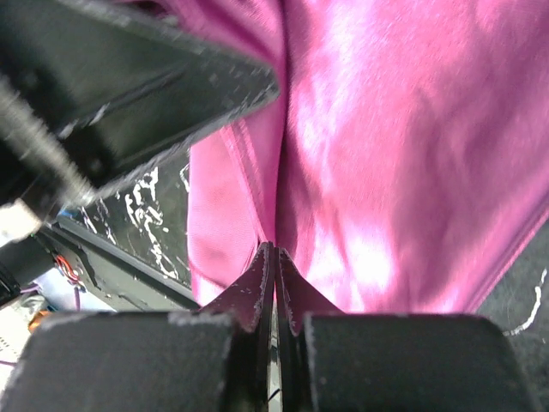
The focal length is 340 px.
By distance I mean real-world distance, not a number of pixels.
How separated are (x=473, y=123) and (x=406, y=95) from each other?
0.082 feet

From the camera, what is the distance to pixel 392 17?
11.2 centimetres

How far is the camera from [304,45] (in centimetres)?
13.4

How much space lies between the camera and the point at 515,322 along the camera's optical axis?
14.9cm

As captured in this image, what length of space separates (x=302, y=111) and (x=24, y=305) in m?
0.918

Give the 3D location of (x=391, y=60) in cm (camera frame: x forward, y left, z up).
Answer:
(11.9, -4.1, 5.3)

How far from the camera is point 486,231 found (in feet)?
0.425

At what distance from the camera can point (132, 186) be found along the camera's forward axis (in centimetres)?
27.7

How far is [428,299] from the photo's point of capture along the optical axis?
0.520 feet

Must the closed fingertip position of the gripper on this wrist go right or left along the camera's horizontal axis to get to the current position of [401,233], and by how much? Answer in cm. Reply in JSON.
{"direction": "right", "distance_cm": 5.7}

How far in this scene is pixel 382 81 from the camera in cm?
12.5

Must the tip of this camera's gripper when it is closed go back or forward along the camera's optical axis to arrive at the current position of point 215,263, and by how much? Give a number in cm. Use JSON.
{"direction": "forward", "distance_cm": 6.0}

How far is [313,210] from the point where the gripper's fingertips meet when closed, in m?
0.037

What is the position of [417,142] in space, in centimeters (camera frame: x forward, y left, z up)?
(12.9, -5.4, 2.6)

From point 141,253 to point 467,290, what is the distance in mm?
293

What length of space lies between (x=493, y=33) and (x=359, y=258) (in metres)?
0.108

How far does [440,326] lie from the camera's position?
32 millimetres

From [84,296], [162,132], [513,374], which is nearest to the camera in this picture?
[513,374]

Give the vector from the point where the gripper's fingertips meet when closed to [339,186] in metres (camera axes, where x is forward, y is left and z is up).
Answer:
(0.008, -0.030, 0.030)

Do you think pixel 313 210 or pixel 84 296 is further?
pixel 84 296

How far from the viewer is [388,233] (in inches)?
6.06

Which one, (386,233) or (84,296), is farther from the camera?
(84,296)

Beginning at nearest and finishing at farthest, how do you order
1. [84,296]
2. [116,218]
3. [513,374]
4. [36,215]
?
1. [513,374]
2. [36,215]
3. [116,218]
4. [84,296]

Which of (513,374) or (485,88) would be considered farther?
(485,88)

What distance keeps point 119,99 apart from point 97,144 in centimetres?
1.7

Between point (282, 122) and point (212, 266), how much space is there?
0.348ft

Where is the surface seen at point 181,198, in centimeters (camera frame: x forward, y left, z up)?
(24.6, 7.1, 0.8)
